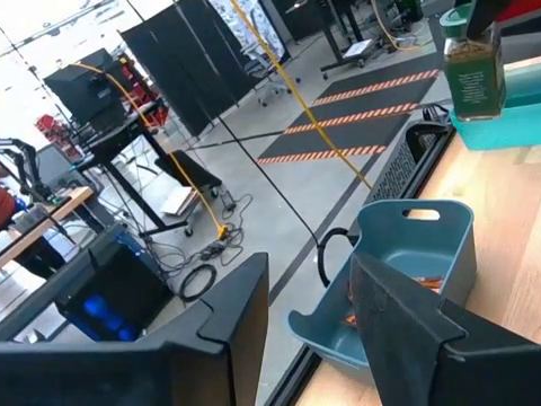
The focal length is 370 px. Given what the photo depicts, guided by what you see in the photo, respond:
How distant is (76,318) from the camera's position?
6.737 ft

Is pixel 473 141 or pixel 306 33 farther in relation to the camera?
pixel 306 33

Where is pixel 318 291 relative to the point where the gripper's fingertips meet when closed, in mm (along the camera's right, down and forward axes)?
(222, 410, 1656)

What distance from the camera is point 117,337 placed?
7.259ft

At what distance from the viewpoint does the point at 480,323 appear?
6.2 cm

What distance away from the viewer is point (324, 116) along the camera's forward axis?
142.93 inches

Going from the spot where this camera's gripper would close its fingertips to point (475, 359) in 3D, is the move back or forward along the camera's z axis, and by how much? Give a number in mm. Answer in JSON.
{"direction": "back", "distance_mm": 58}

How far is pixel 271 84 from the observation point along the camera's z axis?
5.678m

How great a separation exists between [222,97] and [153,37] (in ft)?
4.266

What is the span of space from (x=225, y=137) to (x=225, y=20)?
222.5cm

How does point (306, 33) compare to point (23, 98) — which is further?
point (306, 33)

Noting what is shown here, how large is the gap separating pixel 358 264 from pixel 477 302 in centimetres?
33.7

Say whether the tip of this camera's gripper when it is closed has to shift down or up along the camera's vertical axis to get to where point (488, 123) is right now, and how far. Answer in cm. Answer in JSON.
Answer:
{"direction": "up", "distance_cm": 13.5}

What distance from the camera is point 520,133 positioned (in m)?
0.500

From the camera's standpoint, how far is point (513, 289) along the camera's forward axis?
358mm

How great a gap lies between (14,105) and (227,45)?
10.417ft

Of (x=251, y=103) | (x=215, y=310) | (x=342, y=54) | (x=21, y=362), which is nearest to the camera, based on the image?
(x=21, y=362)

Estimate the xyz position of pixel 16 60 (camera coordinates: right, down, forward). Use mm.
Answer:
(-2770, -1556, 4023)

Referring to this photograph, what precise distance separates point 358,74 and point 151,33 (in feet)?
9.703

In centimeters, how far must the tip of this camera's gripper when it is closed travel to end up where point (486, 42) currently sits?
31.8

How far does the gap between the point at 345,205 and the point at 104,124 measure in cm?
186.9

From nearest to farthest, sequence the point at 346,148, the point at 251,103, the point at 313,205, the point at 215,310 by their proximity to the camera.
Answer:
the point at 215,310 < the point at 313,205 < the point at 346,148 < the point at 251,103

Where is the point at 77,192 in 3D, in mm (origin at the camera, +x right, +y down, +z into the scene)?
(-1226, -68, 2339)

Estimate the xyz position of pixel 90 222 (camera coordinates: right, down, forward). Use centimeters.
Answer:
(-129.2, 14.2, 264.8)

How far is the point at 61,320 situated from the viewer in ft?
8.469

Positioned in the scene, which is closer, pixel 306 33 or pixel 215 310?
pixel 215 310

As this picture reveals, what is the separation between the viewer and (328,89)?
425.8 cm
